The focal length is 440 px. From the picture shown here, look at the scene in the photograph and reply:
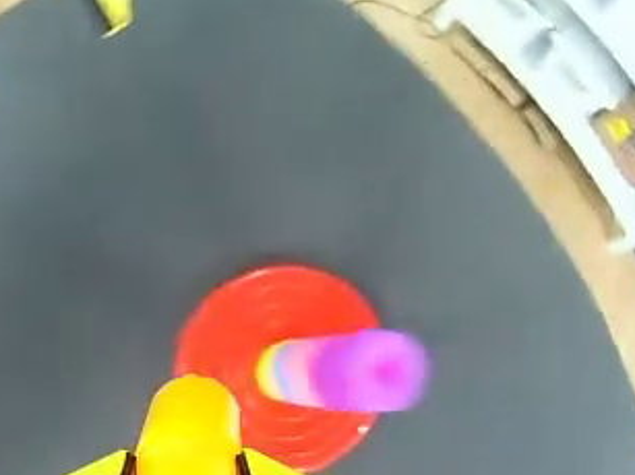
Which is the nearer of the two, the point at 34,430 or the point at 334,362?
the point at 334,362

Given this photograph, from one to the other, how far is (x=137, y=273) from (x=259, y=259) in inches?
4.10

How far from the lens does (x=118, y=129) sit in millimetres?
375

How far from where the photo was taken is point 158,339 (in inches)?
12.99

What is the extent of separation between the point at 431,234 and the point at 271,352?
0.667 ft

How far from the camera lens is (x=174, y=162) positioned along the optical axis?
378 mm

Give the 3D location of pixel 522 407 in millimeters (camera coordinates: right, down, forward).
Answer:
(222, 161, 395)

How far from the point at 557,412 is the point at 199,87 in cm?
50.5

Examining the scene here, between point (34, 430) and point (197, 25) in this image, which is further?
point (197, 25)

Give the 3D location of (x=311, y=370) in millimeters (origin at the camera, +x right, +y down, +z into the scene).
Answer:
(-2, 64, 207)

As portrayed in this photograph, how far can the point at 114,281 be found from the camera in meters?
0.334

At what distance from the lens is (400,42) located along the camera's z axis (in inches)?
55.80

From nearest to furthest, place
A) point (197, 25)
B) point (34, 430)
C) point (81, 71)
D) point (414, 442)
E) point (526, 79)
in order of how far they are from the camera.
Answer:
point (34, 430) < point (414, 442) < point (81, 71) < point (197, 25) < point (526, 79)

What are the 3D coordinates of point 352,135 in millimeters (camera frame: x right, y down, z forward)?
(38, -102, 430)

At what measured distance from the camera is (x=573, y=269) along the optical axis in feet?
1.513

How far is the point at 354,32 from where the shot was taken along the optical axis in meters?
0.477

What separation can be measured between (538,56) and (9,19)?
1471 millimetres

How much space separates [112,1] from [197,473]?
0.236 meters

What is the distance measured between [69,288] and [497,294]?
0.406 metres

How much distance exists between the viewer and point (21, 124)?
13.88 inches

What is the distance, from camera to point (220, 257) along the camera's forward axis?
0.363 metres

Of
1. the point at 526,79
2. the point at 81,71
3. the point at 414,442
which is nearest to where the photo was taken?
the point at 414,442

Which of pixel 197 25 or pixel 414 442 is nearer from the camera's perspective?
pixel 414 442
